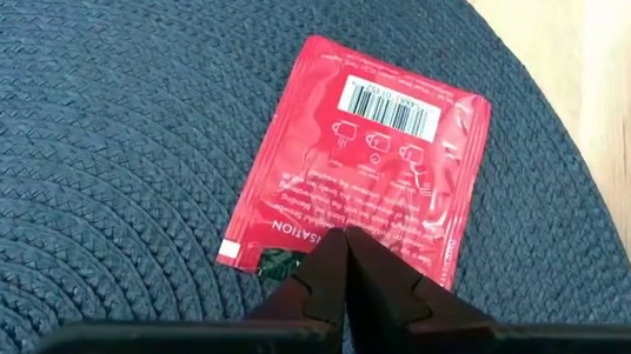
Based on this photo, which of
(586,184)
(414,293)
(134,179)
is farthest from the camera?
(586,184)

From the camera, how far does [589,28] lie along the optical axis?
13.6 cm

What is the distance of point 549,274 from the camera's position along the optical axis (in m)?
0.103

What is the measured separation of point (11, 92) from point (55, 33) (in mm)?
20

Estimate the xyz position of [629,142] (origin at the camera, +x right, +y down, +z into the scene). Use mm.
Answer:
(102, -11, 125)

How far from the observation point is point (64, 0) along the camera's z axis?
10.7 cm

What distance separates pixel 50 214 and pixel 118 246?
0.058ft

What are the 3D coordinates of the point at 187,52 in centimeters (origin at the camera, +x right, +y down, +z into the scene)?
(-3.7, -3.6, 10.9)

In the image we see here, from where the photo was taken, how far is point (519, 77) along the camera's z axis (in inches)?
4.96

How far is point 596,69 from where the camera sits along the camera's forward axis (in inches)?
5.16

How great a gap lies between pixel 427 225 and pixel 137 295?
0.239 feet

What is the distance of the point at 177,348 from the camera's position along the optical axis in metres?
0.035

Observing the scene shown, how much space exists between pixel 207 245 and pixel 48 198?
4.0cm

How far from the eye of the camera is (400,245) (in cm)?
9.8

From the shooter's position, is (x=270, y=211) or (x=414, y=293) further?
(x=270, y=211)

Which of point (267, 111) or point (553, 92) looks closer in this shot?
point (267, 111)

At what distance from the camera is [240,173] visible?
9.7cm
